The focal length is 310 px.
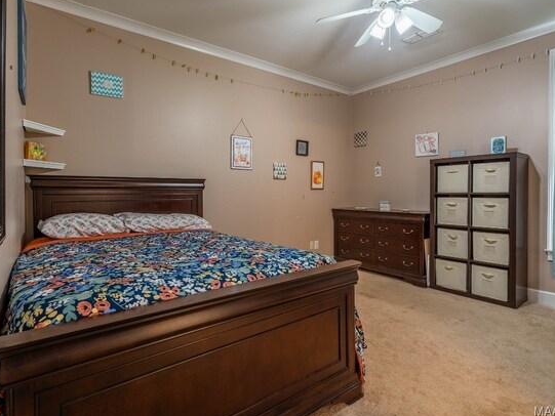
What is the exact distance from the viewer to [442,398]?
5.69 ft

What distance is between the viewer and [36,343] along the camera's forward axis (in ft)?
2.77

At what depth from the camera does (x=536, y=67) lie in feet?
10.5

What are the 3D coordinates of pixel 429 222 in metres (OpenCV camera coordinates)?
(1.82, 0.18, 3.80)

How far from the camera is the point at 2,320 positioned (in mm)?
1318

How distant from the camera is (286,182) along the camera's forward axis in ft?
14.2

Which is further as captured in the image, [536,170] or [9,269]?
[536,170]

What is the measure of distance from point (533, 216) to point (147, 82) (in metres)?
4.17

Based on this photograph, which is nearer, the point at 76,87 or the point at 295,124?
the point at 76,87

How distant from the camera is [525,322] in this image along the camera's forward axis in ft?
8.93

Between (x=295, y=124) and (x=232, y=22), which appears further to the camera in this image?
(x=295, y=124)

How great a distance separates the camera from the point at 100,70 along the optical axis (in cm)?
294

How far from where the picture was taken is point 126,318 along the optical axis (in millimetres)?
983

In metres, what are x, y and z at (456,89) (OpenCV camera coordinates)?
(2.15, -1.43, 3.81)

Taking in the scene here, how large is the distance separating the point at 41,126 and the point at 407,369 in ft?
9.82

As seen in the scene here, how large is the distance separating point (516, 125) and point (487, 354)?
95.9 inches

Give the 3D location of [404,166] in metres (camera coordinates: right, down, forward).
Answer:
(1.74, -0.57, 4.35)

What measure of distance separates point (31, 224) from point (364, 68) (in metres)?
4.09

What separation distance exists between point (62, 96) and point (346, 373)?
10.4ft

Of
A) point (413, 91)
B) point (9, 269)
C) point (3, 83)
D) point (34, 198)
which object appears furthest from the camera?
point (413, 91)

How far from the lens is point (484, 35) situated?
328 cm

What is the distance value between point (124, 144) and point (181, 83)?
0.93 meters

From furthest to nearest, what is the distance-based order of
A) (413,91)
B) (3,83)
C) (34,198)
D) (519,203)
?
(413,91) > (519,203) > (34,198) > (3,83)
